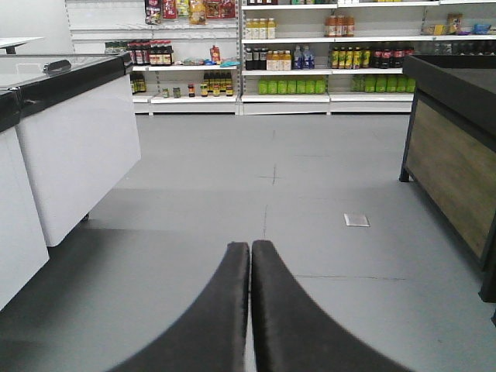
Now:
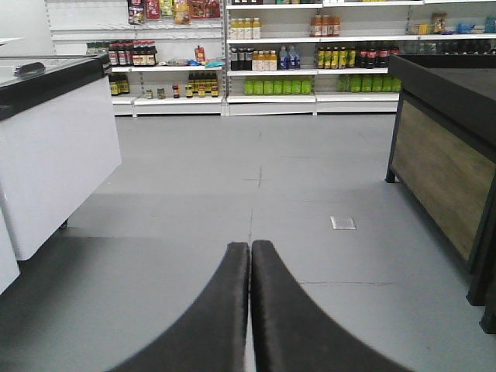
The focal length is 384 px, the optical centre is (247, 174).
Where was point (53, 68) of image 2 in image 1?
[78, 66]
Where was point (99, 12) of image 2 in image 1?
[117, 12]
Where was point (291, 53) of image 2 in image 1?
[305, 53]
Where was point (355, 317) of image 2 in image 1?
[367, 310]
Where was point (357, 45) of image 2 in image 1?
[372, 45]
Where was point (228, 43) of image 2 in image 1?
[242, 42]
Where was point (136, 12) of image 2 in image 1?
[153, 12]
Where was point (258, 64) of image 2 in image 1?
[272, 64]
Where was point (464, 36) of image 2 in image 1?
[480, 36]
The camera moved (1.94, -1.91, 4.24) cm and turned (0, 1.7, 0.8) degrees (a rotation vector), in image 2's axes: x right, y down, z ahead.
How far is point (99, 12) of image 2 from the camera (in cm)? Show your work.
Match in image 1: (117, 12)
Lens distortion: small
With the camera's turn undone = (117, 12) rotated by (0, -1.7, -0.8) degrees = (102, 12)
Shift in x = 102 − 99 = 3 px, too small to triangulate
Depth ≈ 391.4 cm
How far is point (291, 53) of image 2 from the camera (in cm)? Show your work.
Match in image 1: (305, 53)
Lens distortion: small
With the camera's turn undone = (305, 53) rotated by (0, -1.7, -0.8) degrees = (292, 53)
Shift in x = 292 − 291 = 1 px, too small to triangulate
Depth ≈ 376.2 cm
